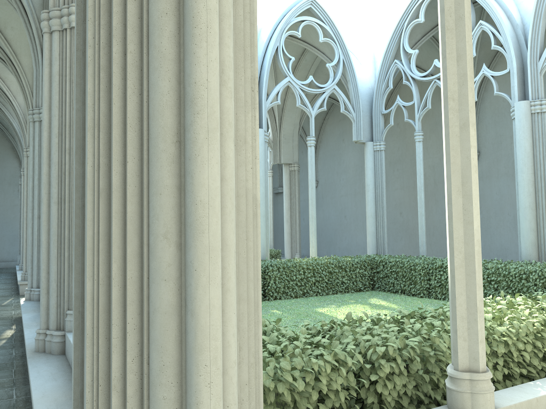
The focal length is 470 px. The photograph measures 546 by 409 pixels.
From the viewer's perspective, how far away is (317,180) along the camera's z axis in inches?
920

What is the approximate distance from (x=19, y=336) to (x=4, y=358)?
1.38m

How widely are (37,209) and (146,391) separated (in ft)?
28.0

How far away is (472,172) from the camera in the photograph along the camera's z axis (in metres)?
2.62

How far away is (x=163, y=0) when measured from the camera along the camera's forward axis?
1688mm

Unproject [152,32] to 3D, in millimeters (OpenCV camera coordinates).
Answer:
(-433, -616, 1695)

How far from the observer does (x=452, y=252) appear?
8.64 ft

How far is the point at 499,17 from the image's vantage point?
32.5 feet

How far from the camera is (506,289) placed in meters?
8.75

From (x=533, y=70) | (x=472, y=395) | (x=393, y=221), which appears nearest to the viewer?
(x=472, y=395)

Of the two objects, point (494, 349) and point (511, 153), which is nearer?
point (494, 349)

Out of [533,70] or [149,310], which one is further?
[533,70]

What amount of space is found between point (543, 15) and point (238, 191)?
9794 mm

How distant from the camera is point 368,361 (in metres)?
2.92

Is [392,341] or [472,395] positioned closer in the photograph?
[472,395]

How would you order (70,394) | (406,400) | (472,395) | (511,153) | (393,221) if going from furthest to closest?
(393,221) > (511,153) > (70,394) > (406,400) > (472,395)

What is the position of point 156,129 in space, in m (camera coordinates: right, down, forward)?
(-0.41, -0.26, 1.67)

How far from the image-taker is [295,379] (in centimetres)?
253

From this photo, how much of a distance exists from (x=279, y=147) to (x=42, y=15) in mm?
12317

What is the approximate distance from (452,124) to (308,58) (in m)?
14.0

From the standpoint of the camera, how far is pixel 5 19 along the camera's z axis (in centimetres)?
1216

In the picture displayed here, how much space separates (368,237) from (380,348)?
10.6 meters

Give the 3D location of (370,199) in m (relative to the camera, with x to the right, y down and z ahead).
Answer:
(2.73, -0.14, 13.19)
